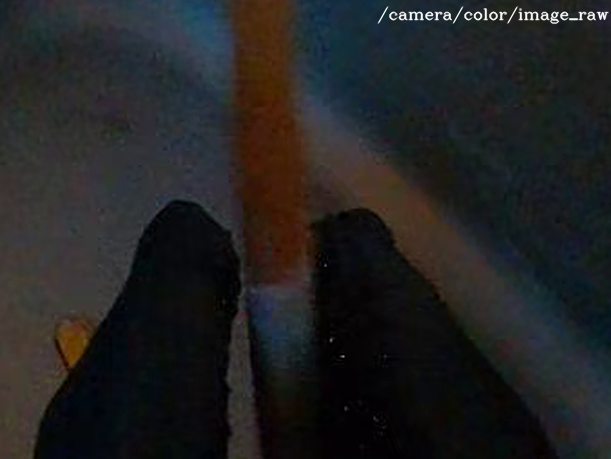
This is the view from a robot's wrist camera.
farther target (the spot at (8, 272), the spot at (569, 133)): The spot at (569, 133)
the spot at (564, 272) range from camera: 36.1 cm
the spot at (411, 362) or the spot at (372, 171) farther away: The spot at (372, 171)
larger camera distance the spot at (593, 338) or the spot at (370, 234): The spot at (593, 338)
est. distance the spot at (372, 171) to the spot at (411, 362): 28.9 cm
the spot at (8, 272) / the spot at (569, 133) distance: 24.1 cm
